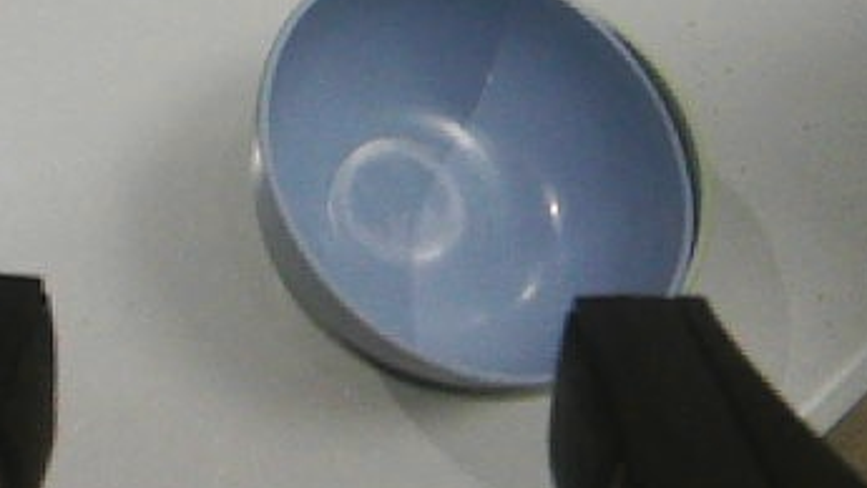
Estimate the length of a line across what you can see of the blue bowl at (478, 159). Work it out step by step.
True size ≈ 13.3 cm
Edges: (257, 172), (694, 172)
Apparent size = 694 - 257 = 437 px
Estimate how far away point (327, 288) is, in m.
0.331
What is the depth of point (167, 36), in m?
0.452
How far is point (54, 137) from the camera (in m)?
0.436
